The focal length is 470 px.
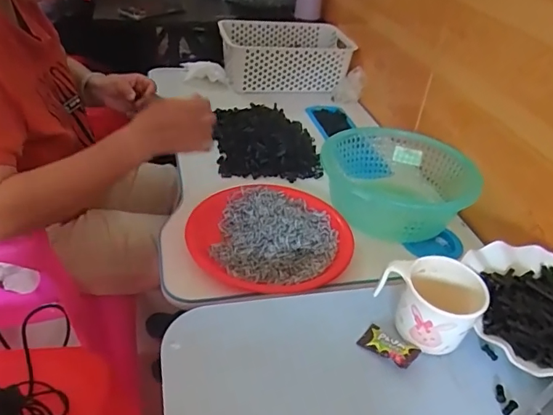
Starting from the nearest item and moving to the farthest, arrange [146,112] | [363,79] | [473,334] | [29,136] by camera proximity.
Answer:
[473,334]
[146,112]
[29,136]
[363,79]

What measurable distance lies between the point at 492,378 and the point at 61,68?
886mm

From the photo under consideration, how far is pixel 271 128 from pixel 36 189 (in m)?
0.42

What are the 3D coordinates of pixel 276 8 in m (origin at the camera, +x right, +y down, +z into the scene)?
(-0.001, -0.548, 1.306)

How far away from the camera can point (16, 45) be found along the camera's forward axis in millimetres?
847

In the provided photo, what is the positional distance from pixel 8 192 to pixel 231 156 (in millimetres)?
383

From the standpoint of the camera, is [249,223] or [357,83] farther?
[357,83]

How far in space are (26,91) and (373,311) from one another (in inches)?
26.94

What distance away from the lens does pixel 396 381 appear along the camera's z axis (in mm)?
438

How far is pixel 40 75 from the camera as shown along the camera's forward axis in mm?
861

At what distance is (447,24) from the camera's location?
828mm

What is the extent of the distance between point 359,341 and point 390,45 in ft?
2.45

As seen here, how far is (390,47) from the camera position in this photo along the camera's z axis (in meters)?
1.02

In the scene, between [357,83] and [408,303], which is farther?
[357,83]

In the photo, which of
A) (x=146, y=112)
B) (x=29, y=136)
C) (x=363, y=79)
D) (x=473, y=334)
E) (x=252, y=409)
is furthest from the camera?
(x=363, y=79)

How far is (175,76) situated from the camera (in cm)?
122.6

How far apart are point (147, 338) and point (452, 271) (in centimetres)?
109.3

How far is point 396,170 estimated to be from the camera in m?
0.83

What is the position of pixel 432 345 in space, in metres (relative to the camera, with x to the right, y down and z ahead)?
(0.148, 0.131, 0.451)

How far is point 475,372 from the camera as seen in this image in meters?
0.46

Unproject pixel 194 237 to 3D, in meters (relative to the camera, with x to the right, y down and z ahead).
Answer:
(-0.115, 0.042, 0.665)

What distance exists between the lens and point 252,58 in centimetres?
104.8

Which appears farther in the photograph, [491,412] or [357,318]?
[357,318]
